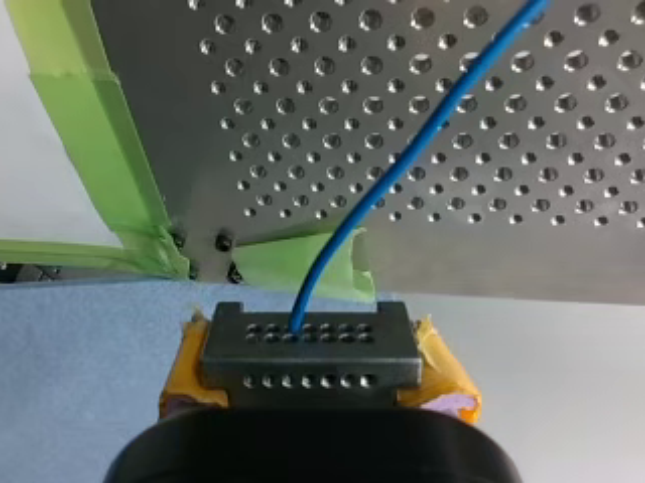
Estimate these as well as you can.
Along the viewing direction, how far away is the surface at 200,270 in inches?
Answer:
15.2 inches.
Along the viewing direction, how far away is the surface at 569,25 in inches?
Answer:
9.5 inches.
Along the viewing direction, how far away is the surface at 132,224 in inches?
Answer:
14.5 inches.
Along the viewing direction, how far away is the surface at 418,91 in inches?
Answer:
10.7 inches.
